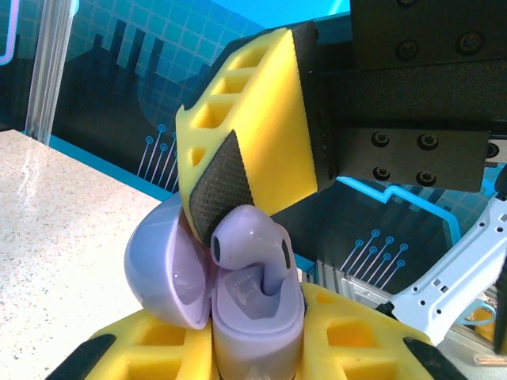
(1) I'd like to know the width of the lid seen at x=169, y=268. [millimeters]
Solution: Close to 19 millimeters.
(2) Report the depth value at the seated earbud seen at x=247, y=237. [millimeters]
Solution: The camera is 69 millimeters from the seated earbud seen at x=247, y=237.
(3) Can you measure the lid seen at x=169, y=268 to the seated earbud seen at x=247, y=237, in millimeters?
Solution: Roughly 18 millimeters in a straight line.
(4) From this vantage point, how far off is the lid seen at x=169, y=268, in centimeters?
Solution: Roughly 6.0 centimeters from the viewpoint.
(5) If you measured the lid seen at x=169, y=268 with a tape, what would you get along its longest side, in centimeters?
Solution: Estimated 2.7 centimeters.
